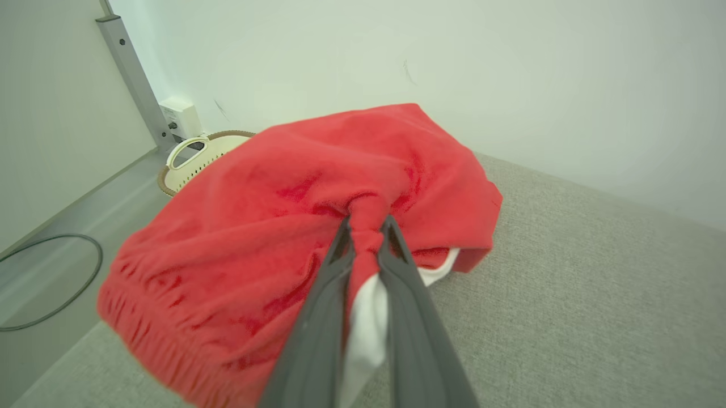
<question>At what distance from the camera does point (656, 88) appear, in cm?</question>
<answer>28.5 cm from the camera.</answer>
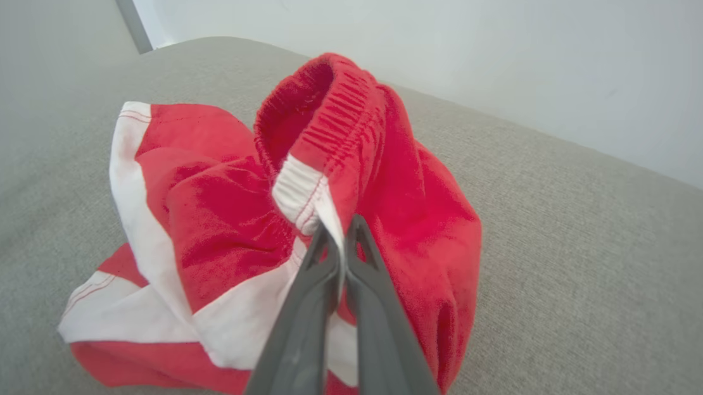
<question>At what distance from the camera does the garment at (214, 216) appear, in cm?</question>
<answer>12.7 cm from the camera.</answer>
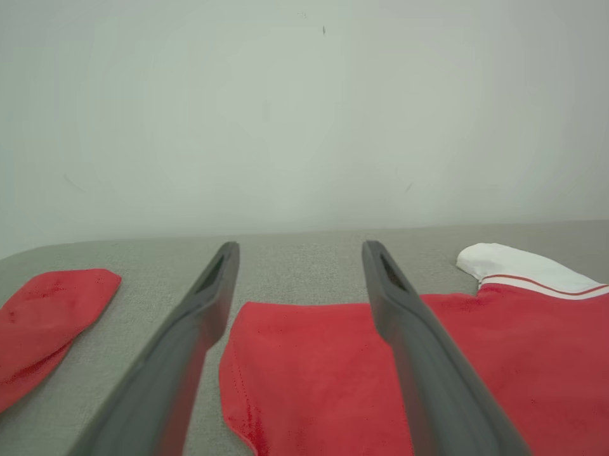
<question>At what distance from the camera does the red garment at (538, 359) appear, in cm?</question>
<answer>23.6 cm from the camera.</answer>
